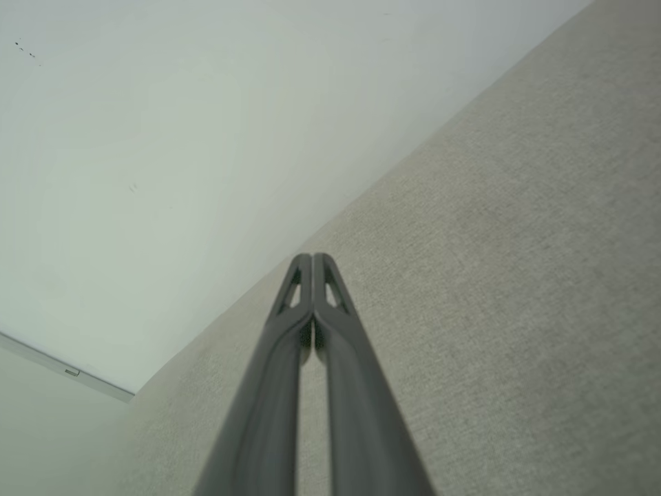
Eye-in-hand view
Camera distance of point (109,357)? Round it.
0.89 meters

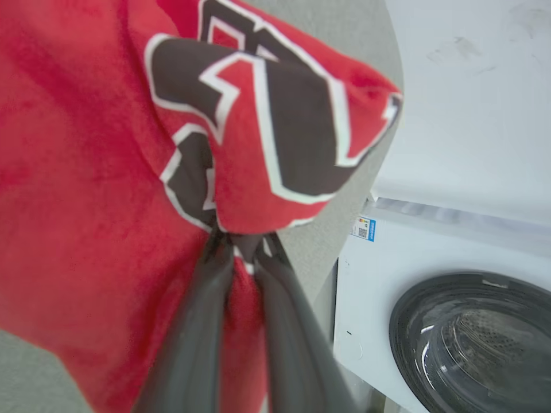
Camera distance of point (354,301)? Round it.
0.96 meters

